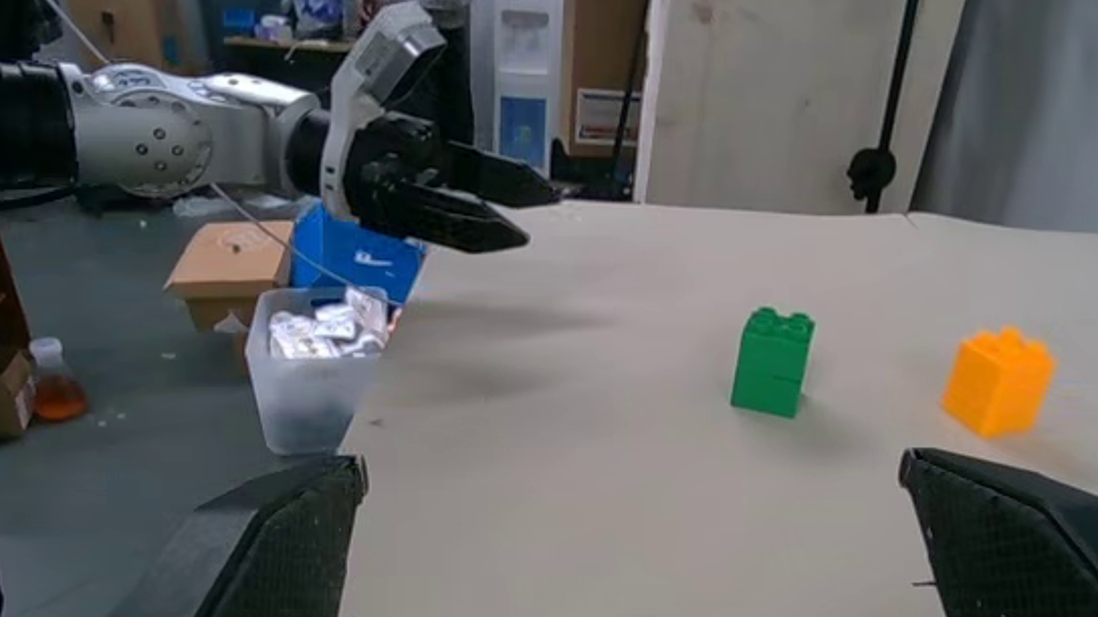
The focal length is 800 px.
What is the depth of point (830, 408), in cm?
38.9
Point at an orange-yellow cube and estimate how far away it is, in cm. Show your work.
Position in the image: (998, 390)
Endpoints: (981, 433), (1016, 330)
Span in pixels = √((1016 - 981)² + (433 - 330)²) = 109 px
Actual span ≈ 5.1 cm
Depth = focal length × actual span / span in pixels = 800 × 5.1 / 109 = 37.4 cm
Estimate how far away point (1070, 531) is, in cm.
7.2
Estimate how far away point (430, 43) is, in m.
0.390
